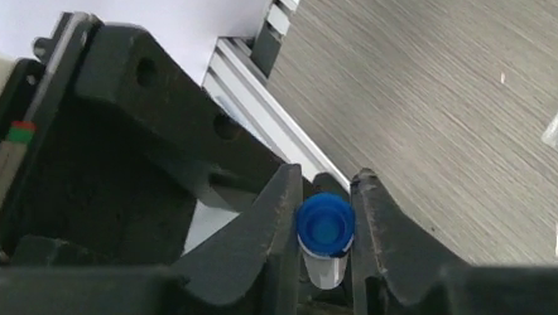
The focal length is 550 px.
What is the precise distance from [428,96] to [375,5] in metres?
0.09

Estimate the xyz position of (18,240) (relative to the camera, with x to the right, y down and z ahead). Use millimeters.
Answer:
(-57, 18, 129)

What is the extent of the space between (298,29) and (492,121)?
22.4 centimetres

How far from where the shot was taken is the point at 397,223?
0.10m

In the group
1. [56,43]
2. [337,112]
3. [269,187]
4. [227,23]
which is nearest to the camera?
[269,187]

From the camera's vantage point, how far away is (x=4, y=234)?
0.416ft

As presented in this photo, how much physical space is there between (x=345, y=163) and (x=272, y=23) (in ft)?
0.60

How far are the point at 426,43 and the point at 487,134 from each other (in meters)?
0.09

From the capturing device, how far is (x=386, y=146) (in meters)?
0.47

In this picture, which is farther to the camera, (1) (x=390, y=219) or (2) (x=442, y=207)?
(2) (x=442, y=207)

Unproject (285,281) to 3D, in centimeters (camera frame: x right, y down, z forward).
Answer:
(0.1, 1.9, 8.8)

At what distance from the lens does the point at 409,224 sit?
0.317 ft

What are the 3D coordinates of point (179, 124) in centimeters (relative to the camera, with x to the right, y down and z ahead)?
(-2.6, -0.9, 15.2)

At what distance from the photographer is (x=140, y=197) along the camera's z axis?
0.531 feet

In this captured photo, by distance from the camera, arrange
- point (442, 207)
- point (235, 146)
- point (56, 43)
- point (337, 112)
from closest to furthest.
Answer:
point (56, 43) → point (235, 146) → point (442, 207) → point (337, 112)

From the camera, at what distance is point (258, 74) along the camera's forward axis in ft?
1.97

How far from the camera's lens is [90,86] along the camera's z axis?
0.14 m

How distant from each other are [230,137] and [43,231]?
5.6cm

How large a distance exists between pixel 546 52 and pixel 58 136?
319 mm

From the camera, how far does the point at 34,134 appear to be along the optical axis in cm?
13.5

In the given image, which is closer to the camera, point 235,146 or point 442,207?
point 235,146

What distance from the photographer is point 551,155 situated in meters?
0.36

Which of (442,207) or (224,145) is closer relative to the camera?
(224,145)
